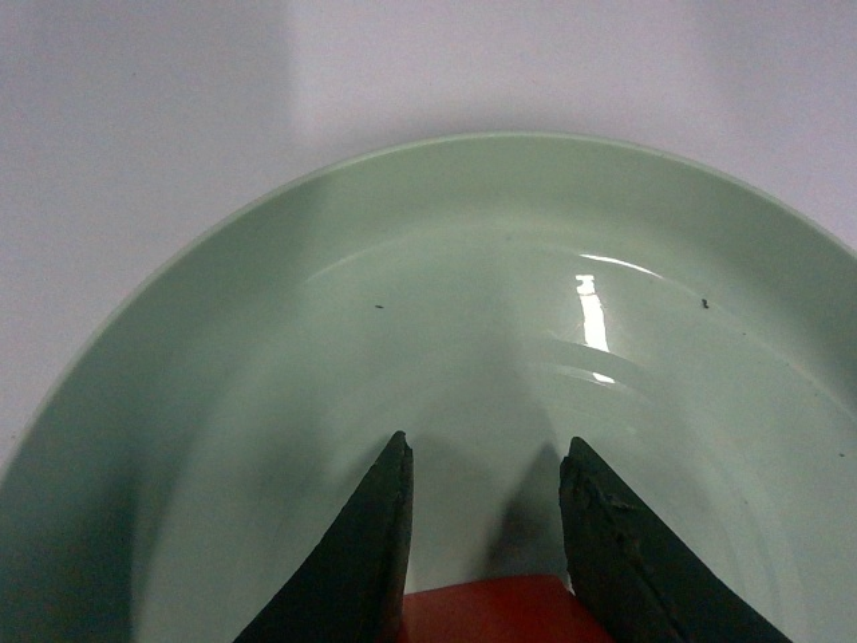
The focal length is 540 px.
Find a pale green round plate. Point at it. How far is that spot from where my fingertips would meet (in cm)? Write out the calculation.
Where the fingertips would meet: at (481, 456), depth ≈ 10.1 cm
Pale green round plate: at (442, 308), depth ≈ 10.8 cm
Forward = object depth - fingertip depth = 10.8 - 10.1 = 0.7 cm
Right of the fingertips ≈ -0.7 cm
Down from the fingertips ≈ -2.8 cm
Distance = √(forward² + right² + down²) = √(0.7² + (-0.7)² + (-2.8)²) = 3.0 cm
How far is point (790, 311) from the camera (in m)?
0.111
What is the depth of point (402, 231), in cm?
10.8
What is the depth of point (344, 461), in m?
0.104
